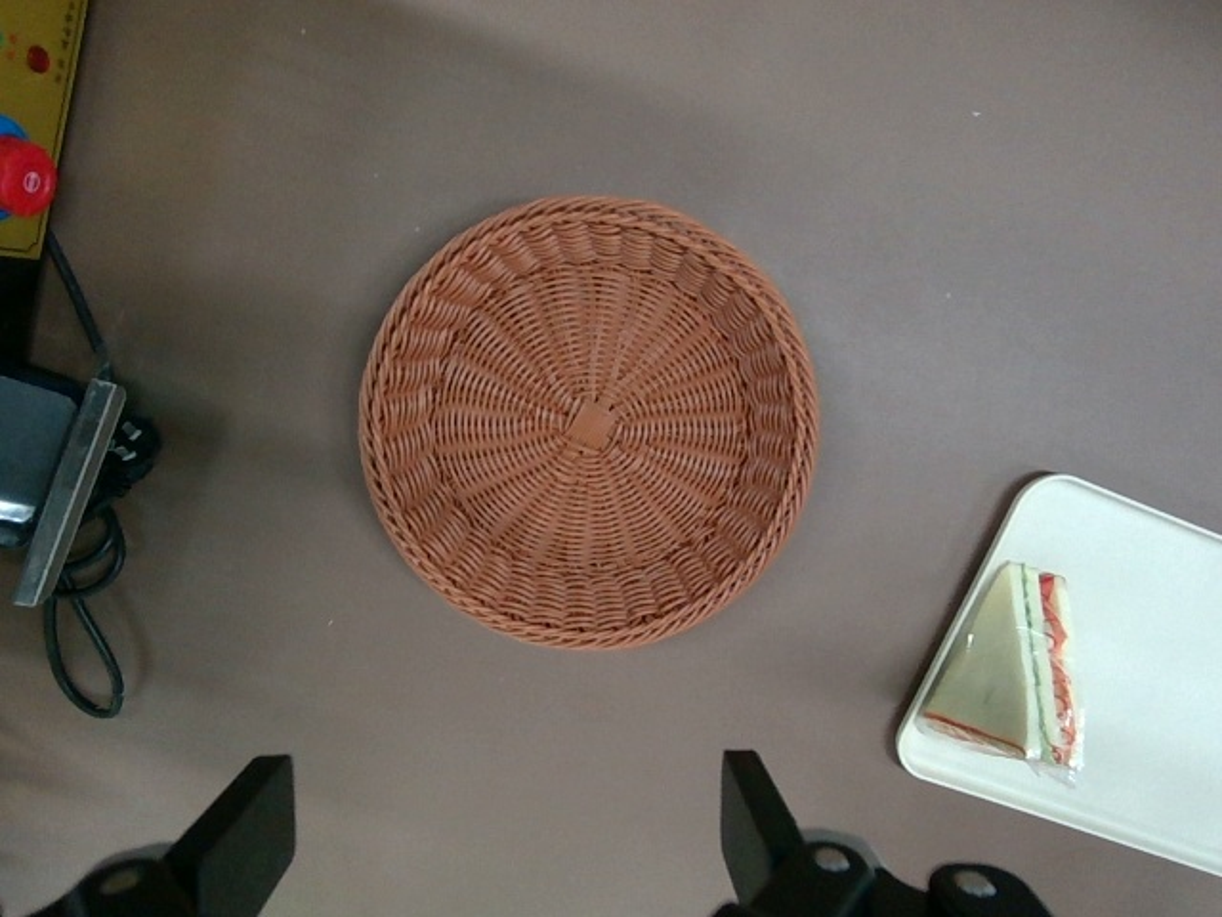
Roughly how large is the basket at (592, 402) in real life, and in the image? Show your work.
True size: about 29.4 cm
Opposite edges: (428, 262), (749, 584)
Size in pixels = sqrt((749 - 428)^2 + (584 - 262)^2) = 455 px
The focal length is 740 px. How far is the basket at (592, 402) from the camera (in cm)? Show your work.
Depth = focal length * true size / size in pixels = 740 * 29.4 / 455 = 47.8 cm
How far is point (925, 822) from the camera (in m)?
0.613
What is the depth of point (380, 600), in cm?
55.0
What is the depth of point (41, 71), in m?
0.434
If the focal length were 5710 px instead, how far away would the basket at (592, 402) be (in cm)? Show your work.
Depth = focal length * true size / size in pixels = 5710 * 29.4 / 455 = 369.0 cm
